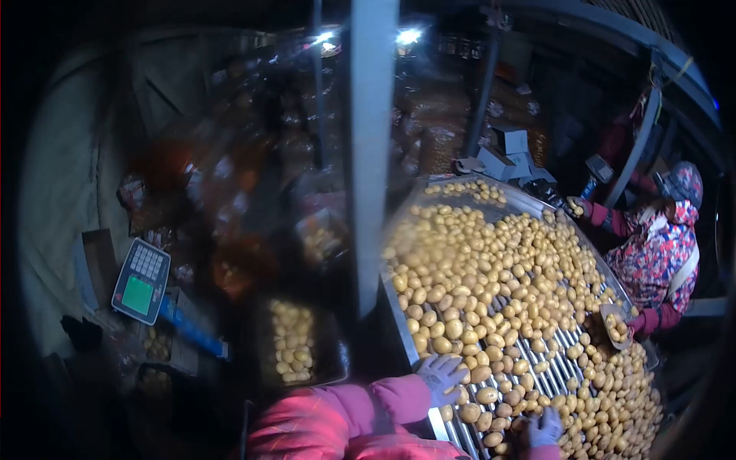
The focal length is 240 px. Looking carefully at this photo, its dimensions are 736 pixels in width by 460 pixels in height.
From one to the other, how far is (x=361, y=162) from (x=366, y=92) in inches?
3.66

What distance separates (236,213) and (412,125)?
1.763 m

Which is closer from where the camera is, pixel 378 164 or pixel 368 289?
pixel 378 164

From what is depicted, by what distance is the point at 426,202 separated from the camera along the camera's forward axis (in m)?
1.009

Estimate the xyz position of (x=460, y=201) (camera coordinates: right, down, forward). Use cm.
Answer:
(37.6, -12.1, 100.8)

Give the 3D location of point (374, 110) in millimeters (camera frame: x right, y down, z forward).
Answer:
(-3, -135, 244)

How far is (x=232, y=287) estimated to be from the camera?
86.3cm

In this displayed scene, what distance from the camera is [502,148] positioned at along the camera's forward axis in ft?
8.644

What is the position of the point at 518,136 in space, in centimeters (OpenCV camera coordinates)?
(156.0, -101.8, 211.6)

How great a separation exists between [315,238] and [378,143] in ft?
2.815

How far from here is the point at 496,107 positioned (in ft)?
7.781

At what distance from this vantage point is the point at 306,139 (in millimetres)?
2047

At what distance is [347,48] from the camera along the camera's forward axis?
2.788 m

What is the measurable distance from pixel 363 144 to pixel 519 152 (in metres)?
2.691

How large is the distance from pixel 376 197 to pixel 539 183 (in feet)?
4.783

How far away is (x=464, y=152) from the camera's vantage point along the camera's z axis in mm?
2491

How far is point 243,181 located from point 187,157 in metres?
0.720

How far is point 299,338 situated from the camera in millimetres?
758

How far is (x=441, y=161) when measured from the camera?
203.3 cm
